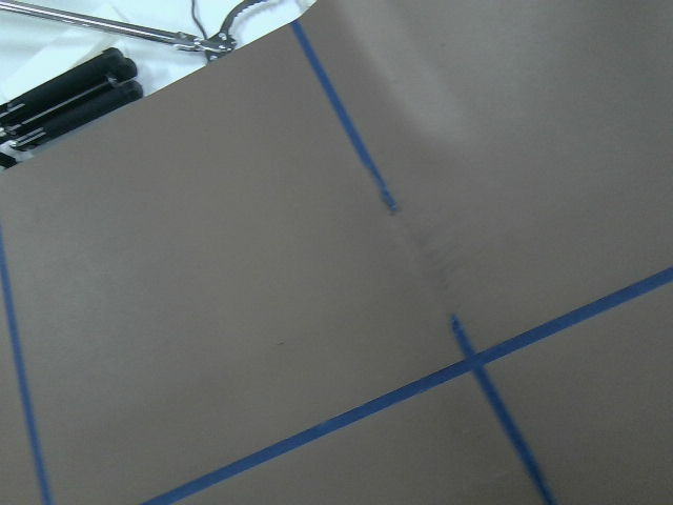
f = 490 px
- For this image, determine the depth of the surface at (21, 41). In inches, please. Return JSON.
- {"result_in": 30.4}
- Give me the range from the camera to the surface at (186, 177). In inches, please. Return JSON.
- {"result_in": 19.9}
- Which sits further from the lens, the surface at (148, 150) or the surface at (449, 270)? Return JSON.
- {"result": "surface at (148, 150)"}
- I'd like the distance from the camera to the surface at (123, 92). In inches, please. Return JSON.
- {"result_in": 26.1}
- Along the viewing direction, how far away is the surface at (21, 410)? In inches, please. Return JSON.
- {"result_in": 18.8}
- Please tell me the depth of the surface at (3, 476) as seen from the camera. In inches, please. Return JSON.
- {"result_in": 18.2}
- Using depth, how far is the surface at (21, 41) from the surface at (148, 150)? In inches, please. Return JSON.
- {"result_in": 17.7}
